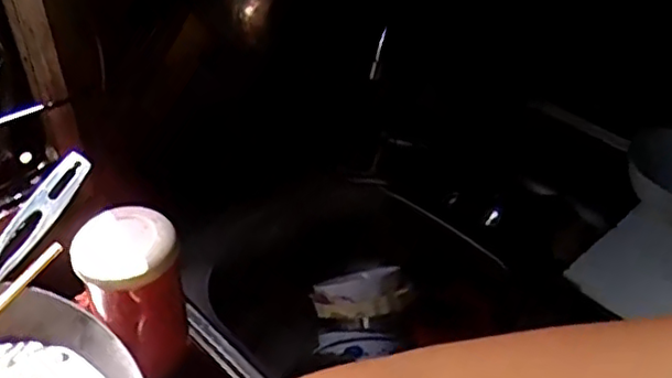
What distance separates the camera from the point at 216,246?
0.902 metres

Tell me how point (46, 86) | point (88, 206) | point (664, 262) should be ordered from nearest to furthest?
1. point (46, 86)
2. point (88, 206)
3. point (664, 262)

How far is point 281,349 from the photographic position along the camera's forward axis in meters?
0.923

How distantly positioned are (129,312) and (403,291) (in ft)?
1.258

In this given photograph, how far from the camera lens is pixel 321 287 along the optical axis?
2.866ft

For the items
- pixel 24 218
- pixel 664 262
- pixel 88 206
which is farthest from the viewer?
pixel 664 262

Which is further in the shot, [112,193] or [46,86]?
[112,193]

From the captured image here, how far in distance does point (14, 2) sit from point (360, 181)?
1.611 feet

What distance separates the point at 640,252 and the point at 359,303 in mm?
355

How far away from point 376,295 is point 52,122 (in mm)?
422

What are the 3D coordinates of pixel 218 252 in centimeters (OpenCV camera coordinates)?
(-15.6, 8.5, 90.4)

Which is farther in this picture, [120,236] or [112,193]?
[112,193]

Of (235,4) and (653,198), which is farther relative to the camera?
(653,198)

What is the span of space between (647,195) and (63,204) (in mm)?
663

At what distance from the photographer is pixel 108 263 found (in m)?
0.543

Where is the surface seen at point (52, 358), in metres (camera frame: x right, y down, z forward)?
(-0.220, 0.132, 0.521)

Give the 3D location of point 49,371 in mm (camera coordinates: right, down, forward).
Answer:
(-219, 139, 511)

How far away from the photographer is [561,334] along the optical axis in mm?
294

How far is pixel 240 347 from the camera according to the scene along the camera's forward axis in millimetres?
725

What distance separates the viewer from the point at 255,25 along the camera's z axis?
713 mm

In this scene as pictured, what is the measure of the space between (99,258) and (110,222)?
3.7cm

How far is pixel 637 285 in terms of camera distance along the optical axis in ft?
2.802

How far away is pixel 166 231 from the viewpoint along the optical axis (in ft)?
1.851
